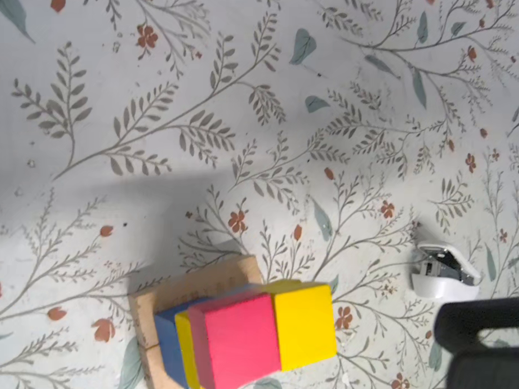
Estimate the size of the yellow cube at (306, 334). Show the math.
True size ~ 3.0 cm
Edges: (300, 288), (311, 363)
Size in pixels = sqrt((311 - 300)**2 + (363 - 288)**2) = 76 px
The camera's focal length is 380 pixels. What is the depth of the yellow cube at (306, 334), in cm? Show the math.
Depth = focal length * true size / size in pixels = 380 * 3.0 / 76 = 15.0 cm
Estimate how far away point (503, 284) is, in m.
0.362
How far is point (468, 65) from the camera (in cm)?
36.7
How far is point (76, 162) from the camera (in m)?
0.192
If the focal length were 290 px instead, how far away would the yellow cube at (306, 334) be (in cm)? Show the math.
Depth = focal length * true size / size in pixels = 290 * 3.0 / 76 = 11.4 cm
